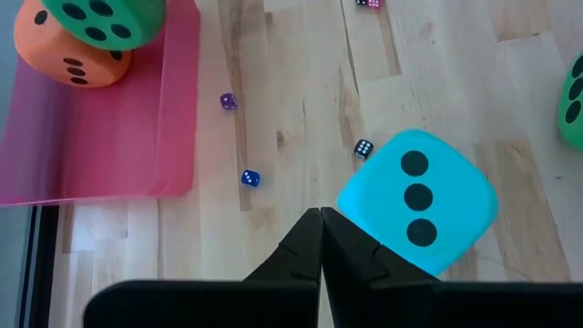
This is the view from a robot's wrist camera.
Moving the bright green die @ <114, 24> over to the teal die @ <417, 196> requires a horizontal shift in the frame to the right.
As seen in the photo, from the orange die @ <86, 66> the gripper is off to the right.
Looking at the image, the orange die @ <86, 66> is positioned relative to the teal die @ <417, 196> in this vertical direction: up.
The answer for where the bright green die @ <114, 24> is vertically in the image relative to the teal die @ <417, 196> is up.
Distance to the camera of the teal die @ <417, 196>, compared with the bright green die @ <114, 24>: closer.
